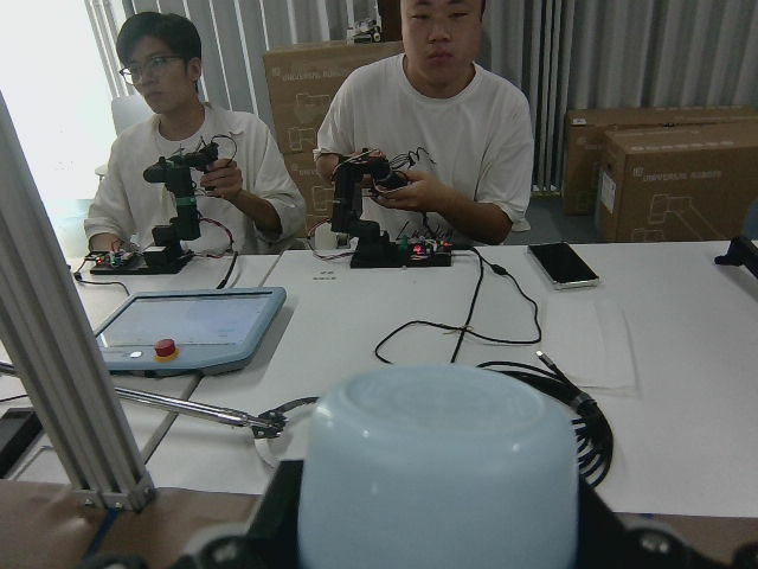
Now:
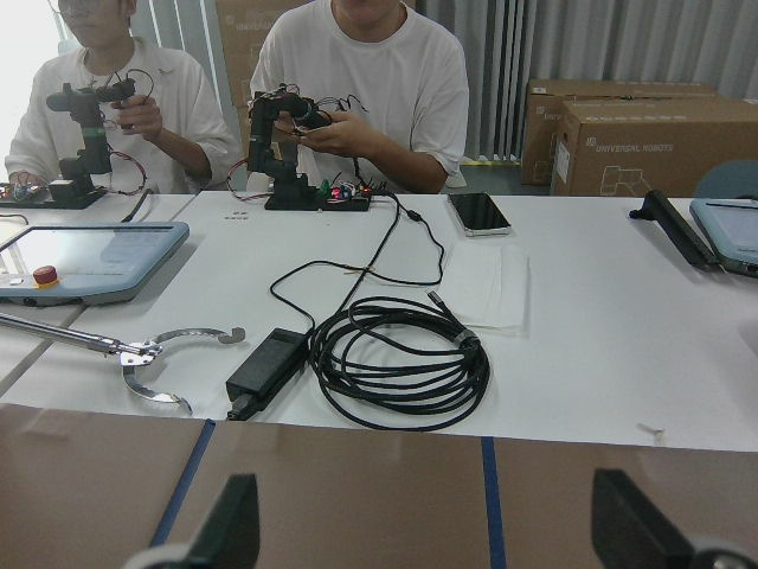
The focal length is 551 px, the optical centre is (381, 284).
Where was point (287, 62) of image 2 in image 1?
[357, 119]
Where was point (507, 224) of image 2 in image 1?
[594, 276]
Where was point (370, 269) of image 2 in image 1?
[467, 328]
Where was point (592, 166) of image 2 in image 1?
[640, 196]
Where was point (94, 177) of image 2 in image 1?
[184, 242]
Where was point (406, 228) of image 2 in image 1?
[493, 282]
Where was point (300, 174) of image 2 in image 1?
[382, 232]
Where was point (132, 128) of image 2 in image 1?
[214, 190]
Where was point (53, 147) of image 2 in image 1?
[129, 209]
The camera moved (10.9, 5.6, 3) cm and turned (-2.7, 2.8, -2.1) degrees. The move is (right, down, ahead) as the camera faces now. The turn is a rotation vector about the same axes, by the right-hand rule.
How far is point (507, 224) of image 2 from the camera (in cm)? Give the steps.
Match in image 1: (594, 276)
Lens distortion: small
Without the rotation = (594, 276) rotated by (2.7, -2.8, 2.1) degrees = (565, 258)
Disparity in x = 565 - 507 = 58 px
Pixels from centre = 565 - 381 = 184 px
Depth = (focal length · move right - pixels from centre · move ahead) / disparity = (551 · 10.9 - 184 · 3) / 58 = (6005.9 - 552) / 58 = 5453.9 / 58 = 94.0 cm
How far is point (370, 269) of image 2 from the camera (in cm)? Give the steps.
Match in image 1: (467, 328)
Lens distortion: small
Without the rotation = (467, 328) rotated by (2.7, -2.8, 2.1) degrees = (438, 304)
Disparity in x = 438 - 370 = 68 px
Pixels from centre = 438 - 381 = 57 px
Depth = (focal length · move right - pixels from centre · move ahead) / disparity = (551 · 10.9 - 57 · 3) / 68 = (6005.9 - 171) / 68 = 5834.9 / 68 = 85.8 cm
